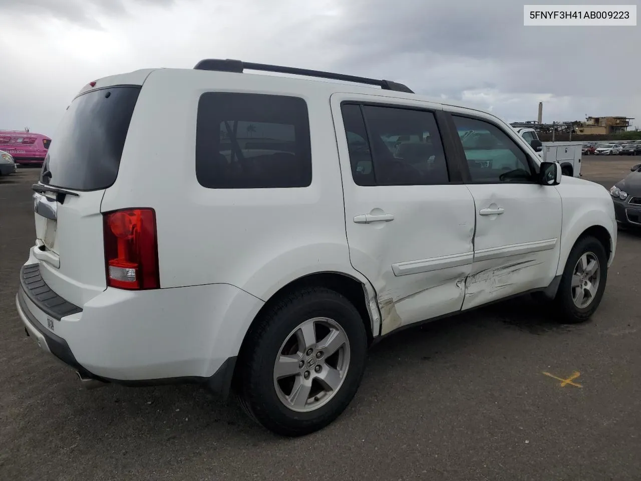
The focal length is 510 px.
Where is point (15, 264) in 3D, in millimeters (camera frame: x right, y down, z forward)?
(-3798, 296, 6336)

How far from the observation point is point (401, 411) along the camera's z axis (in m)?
2.94

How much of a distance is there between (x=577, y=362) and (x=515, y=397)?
0.82m

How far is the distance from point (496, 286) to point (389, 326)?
1076 millimetres

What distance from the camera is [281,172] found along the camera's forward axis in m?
2.56

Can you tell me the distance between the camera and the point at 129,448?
2576 mm

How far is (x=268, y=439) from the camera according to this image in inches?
105

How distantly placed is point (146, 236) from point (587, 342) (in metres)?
3.46

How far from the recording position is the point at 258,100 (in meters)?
2.54

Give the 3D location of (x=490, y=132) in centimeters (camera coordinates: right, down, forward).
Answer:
(126, -80, 375)

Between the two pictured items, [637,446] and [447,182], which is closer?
[637,446]

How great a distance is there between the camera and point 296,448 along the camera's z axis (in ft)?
8.49

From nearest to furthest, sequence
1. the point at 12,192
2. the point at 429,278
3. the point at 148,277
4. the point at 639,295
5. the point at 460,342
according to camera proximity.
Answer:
1. the point at 148,277
2. the point at 429,278
3. the point at 460,342
4. the point at 639,295
5. the point at 12,192

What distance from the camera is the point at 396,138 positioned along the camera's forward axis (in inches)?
122

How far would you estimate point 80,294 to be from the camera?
227cm

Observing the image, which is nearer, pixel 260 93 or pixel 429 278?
pixel 260 93

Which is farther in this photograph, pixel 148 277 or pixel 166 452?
pixel 166 452

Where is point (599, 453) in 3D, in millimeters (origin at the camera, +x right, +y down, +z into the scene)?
(1382, 1054, 2521)

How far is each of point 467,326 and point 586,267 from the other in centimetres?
115

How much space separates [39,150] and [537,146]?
23.0m

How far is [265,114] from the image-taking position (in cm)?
256

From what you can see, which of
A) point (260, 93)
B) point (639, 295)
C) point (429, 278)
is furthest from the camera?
point (639, 295)

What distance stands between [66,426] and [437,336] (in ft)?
8.87
